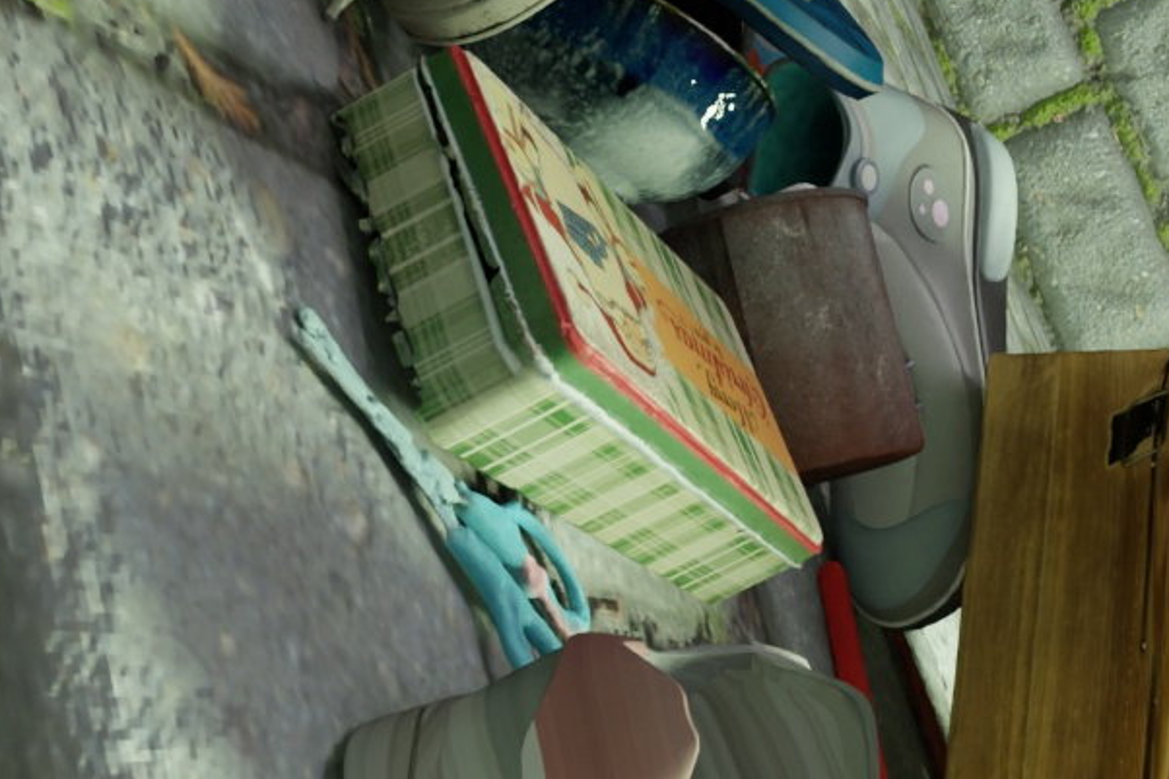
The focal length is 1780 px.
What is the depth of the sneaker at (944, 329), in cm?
81.2
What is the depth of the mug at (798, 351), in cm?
71.3
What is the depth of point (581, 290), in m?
0.526
